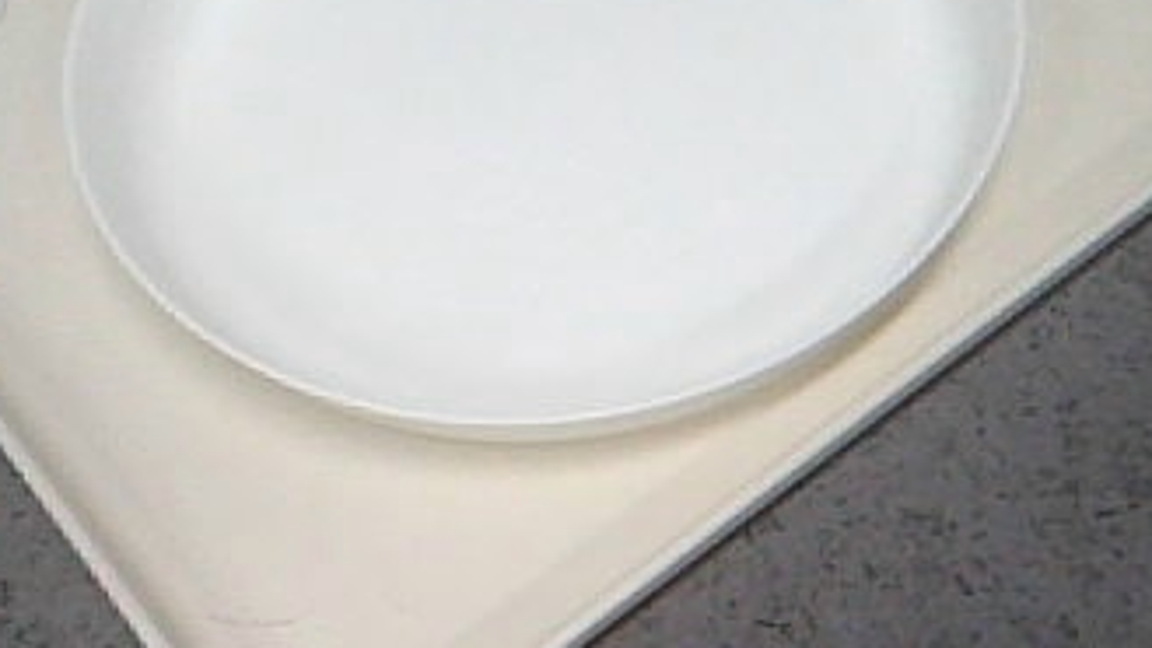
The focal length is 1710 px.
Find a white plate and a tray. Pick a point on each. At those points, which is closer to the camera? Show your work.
White plate: pixel (533, 75), depth ≈ 34.7 cm
Tray: pixel (348, 583), depth ≈ 29.5 cm
Depths: 29.5 < 34.7
Closer: tray
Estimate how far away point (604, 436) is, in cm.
30.6
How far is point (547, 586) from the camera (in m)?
0.292
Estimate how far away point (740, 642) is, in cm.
28.6
